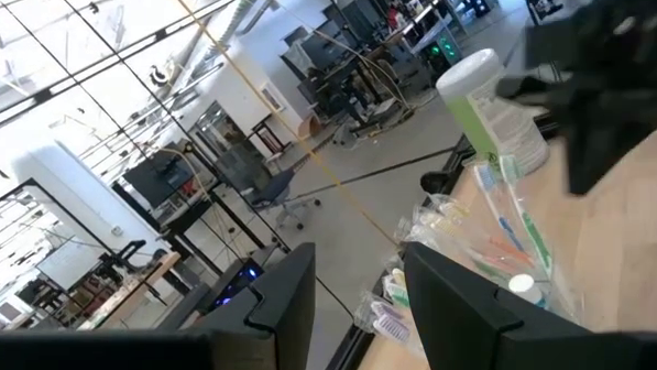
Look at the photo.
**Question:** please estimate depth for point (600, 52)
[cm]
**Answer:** The depth is 24.4cm.

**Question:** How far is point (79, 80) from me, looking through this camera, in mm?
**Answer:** Close to 3898mm.

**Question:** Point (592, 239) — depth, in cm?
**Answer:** It's about 43.6cm away.

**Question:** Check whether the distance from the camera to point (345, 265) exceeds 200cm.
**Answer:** yep

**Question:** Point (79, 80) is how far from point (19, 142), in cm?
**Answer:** Approximately 89.0cm.

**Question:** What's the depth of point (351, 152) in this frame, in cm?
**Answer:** Estimated at 477.8cm.

